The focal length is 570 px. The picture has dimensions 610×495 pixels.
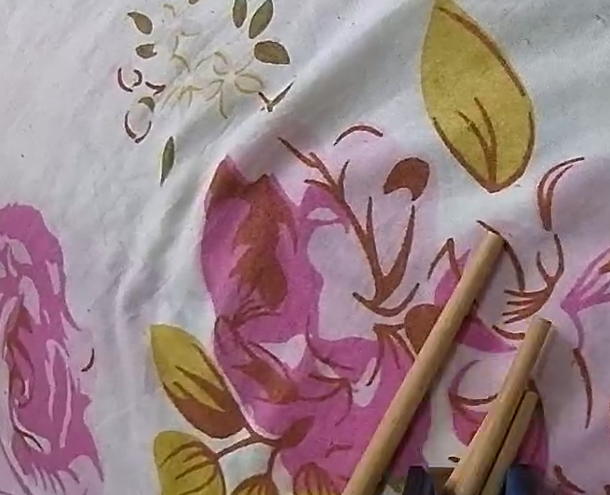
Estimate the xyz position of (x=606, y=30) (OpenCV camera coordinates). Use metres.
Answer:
(0.065, -0.054, 0.114)

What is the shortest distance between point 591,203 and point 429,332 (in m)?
0.046

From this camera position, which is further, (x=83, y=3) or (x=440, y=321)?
(x=83, y=3)

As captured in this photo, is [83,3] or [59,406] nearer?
[59,406]

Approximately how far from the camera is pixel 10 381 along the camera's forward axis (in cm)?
19.5

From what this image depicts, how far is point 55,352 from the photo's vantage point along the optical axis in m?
0.183

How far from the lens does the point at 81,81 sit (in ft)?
0.651

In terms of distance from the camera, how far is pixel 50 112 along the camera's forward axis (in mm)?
205

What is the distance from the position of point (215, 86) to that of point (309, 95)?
0.033m

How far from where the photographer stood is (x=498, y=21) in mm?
127

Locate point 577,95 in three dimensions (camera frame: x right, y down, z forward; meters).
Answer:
(0.058, -0.036, 0.116)

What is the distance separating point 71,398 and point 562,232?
6.16 inches

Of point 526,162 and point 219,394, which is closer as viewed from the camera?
point 526,162

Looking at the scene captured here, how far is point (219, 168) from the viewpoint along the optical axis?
0.515 ft

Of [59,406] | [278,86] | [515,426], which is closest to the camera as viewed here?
[515,426]

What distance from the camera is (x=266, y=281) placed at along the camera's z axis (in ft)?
0.475

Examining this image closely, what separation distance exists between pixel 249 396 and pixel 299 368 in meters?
0.017

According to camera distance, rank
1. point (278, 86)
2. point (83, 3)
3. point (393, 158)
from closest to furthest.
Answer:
1. point (393, 158)
2. point (278, 86)
3. point (83, 3)

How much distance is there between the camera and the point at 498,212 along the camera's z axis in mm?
120

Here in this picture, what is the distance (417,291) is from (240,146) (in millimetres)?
64

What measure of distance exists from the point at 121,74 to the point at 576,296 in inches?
6.32

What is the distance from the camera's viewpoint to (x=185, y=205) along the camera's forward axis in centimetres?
16.1

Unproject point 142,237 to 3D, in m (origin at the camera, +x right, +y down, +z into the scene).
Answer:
(-0.049, -0.004, 0.169)
